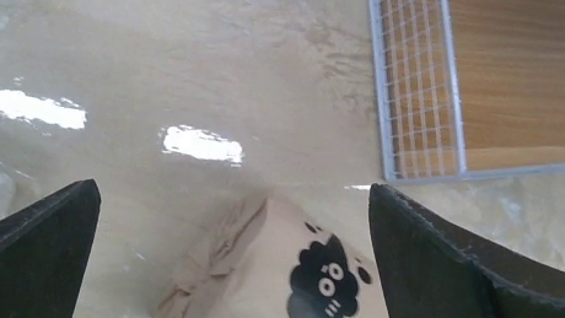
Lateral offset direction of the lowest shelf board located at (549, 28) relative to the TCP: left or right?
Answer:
Right.
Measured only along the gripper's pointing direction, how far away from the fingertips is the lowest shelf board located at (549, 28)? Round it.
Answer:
24 cm.
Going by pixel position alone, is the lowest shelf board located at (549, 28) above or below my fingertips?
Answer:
Above.
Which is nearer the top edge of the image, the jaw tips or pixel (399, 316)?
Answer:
The jaw tips.
